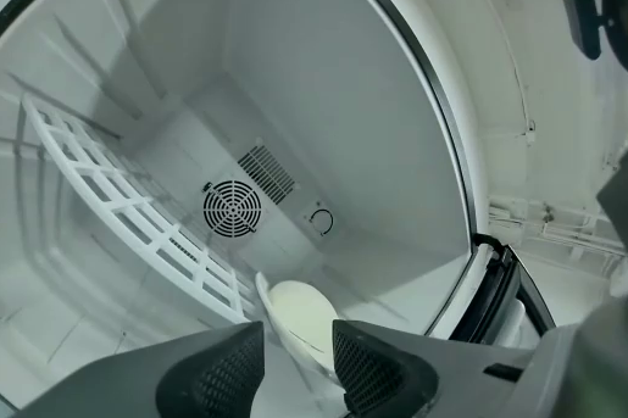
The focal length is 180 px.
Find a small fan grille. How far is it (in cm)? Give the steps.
Position in the image: (231, 207)
Edges: (233, 180), (233, 238)
Apparent span = 238 - 180 = 58 px
Real span: about 8.1 cm
Distance from the camera = focal length * real span / apparent span = 180 * 8.1 / 58 = 25.1 cm
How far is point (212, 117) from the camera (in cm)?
21.7
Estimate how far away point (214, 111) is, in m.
0.216
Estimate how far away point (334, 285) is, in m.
0.268
